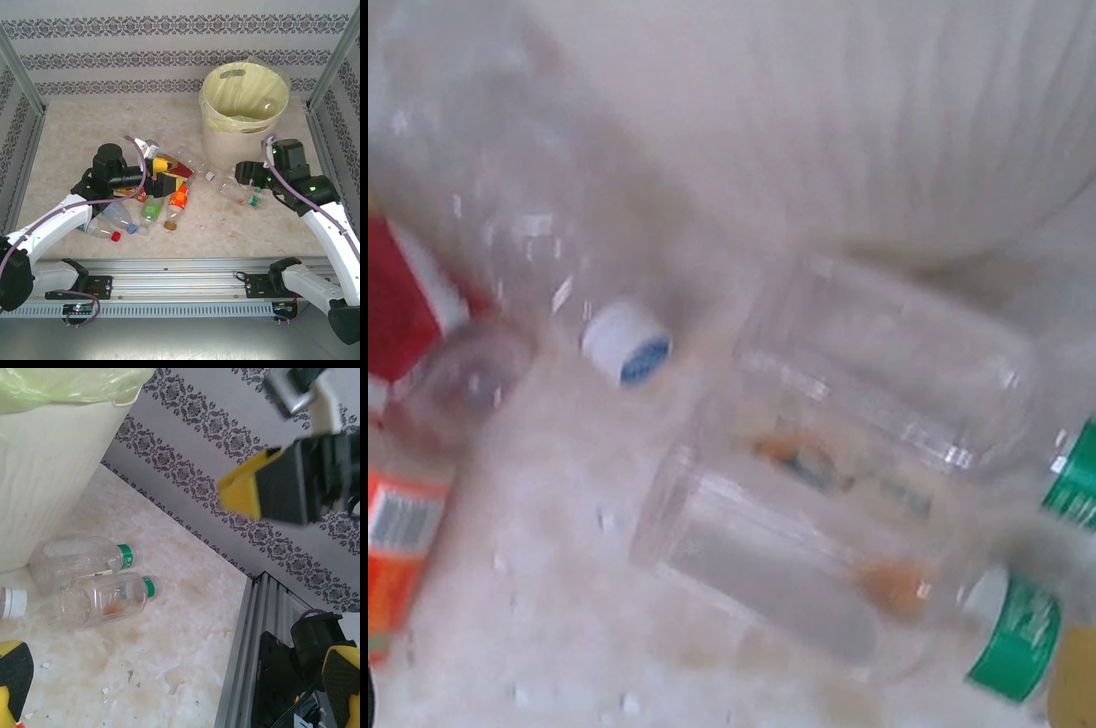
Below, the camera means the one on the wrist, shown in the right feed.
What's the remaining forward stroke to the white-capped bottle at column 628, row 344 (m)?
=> 0.217m
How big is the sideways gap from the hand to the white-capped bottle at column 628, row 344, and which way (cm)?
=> 2.9cm to the left
